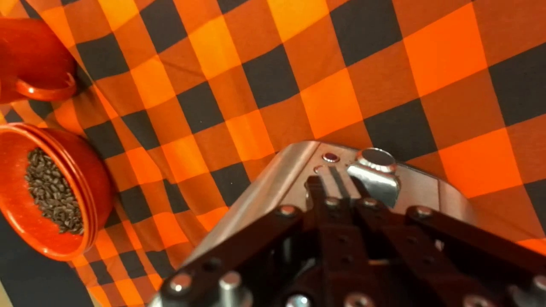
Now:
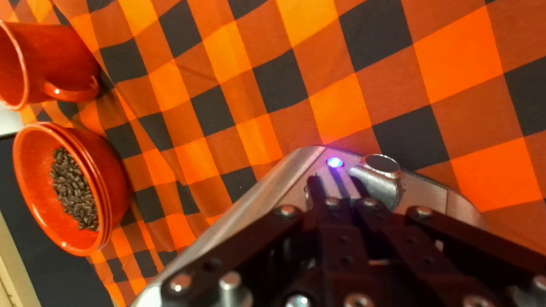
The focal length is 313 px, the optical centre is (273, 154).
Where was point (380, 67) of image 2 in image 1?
[371, 62]
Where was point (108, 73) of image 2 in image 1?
[87, 70]
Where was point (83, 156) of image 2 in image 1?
[63, 157]
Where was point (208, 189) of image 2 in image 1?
[198, 187]
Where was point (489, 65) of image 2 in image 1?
[474, 59]
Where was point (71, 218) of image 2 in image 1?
[50, 222]
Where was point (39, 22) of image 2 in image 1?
[5, 15]
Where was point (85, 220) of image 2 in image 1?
[66, 223]
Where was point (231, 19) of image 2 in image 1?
[218, 13]
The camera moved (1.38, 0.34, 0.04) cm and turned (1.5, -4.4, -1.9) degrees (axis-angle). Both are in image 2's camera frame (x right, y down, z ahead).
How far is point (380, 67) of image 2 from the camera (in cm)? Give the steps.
Same point in image 1: (371, 62)
Lens distortion: small
Corrected for the turn = (371, 62) rotated by (-1.5, 4.4, 1.9) degrees = (400, 72)
Disparity in x = 400 − 380 = 20 px
Pixels from centre = 400 − 273 = 127 px
Depth = (focal length × move right − pixels from centre × move ahead) ÷ disparity = (313 × 1.38 − 127 × 0.04) ÷ 20 = (431.94 − 5.08) ÷ 20 = 426.86 ÷ 20 = 21.3 cm
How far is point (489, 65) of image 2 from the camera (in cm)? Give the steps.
Same point in image 1: (474, 59)
Lens distortion: small
Corrected for the turn = (474, 59) rotated by (-1.5, 4.4, 1.9) degrees = (511, 70)
Disparity in x = 511 − 489 = 22 px
Pixels from centre = 511 − 273 = 238 px
Depth = (focal length × move right − pixels from centre × move ahead) ÷ disparity = (313 × 1.38 − 238 × 0.04) ÷ 22 = (431.94 − 9.52) ÷ 22 = 422.42 ÷ 22 = 19.2 cm
